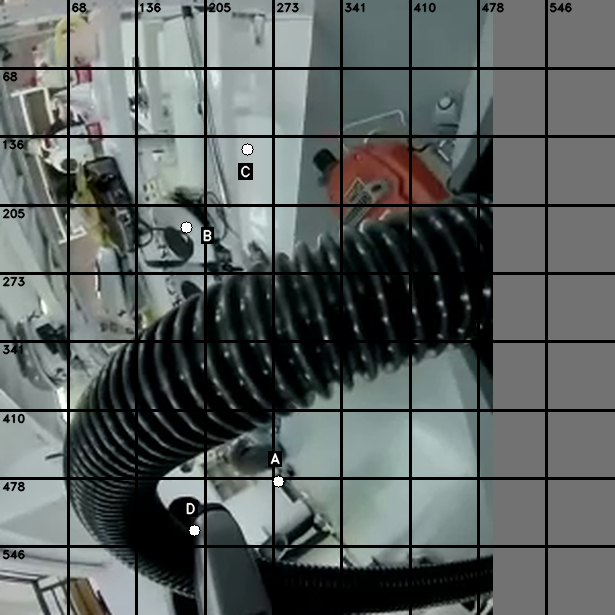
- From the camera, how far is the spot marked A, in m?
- 4.52 meters.
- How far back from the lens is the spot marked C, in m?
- 1.78 meters.
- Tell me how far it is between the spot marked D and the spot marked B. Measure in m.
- 1.29 meters.
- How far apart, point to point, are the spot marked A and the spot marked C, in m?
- 4.57 meters.
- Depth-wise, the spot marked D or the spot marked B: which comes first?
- The spot marked D.
